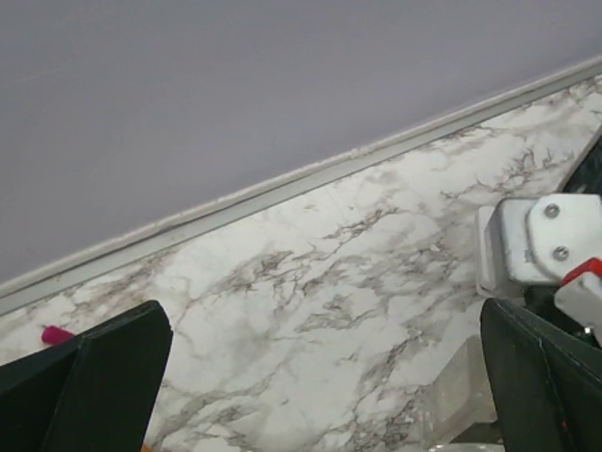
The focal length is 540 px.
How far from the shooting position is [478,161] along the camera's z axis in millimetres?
701

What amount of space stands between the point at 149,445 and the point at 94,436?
1.551ft

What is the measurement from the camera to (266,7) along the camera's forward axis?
1.686 feet

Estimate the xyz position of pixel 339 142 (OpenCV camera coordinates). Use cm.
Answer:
(5.1, -11.0, 71.1)

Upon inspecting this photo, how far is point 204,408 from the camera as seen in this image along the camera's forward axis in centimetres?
54.9

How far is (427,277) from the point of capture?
61.2 cm

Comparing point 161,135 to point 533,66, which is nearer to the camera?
point 161,135

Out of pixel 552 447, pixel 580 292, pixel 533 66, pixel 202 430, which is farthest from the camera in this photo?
pixel 533 66

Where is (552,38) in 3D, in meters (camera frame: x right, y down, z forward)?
(0.353, -0.264, 0.729)

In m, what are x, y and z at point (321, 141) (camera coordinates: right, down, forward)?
(0.027, -0.108, 0.693)

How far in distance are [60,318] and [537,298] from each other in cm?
55.8

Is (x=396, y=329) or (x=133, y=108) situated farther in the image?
(x=396, y=329)

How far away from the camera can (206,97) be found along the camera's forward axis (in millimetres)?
566

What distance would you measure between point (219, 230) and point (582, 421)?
60.5 cm

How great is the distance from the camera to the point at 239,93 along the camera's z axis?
581mm

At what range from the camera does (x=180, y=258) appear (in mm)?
650

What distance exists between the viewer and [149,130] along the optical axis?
1.870 ft

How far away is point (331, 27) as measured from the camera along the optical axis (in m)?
0.561

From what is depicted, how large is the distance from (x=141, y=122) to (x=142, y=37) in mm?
94

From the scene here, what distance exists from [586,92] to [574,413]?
80.5cm

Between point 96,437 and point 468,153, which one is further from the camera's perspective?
point 468,153

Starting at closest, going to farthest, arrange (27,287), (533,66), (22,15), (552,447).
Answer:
1. (552,447)
2. (22,15)
3. (27,287)
4. (533,66)

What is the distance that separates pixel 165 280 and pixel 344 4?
0.361m
